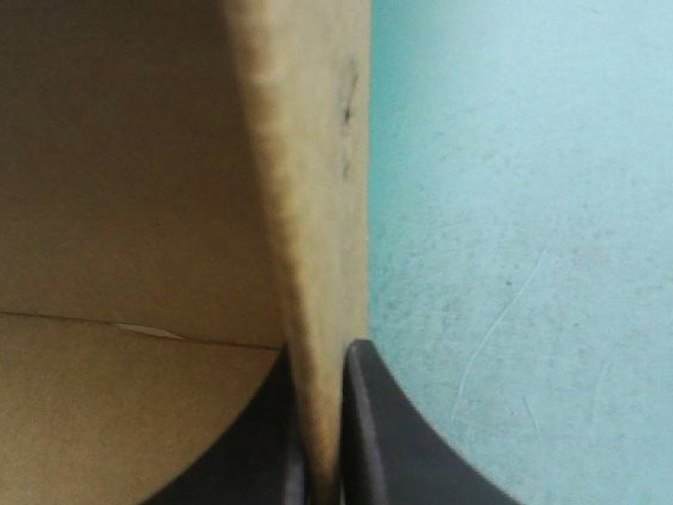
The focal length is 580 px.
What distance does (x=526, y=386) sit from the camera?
0.768 ft

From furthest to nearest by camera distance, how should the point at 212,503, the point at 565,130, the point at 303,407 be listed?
the point at 565,130 > the point at 303,407 > the point at 212,503

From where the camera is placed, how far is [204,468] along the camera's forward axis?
0.075 m

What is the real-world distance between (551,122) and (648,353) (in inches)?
5.00

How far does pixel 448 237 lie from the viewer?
274 mm

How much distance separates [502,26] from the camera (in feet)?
1.143

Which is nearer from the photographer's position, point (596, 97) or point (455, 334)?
point (455, 334)

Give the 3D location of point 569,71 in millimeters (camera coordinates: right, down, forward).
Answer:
(128, -99, 322)

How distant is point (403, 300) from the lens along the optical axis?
0.849 feet

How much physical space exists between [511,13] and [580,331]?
0.685ft

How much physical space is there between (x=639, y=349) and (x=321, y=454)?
19.3 centimetres

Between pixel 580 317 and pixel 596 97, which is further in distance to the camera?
pixel 596 97

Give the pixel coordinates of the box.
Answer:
[299,148]

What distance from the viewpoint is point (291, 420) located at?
8.8 cm

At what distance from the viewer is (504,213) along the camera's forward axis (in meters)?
0.277

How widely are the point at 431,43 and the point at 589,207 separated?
0.141 metres

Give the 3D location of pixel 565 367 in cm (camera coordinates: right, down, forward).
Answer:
(9.0, 4.5, 23.6)

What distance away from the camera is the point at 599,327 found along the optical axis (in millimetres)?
244
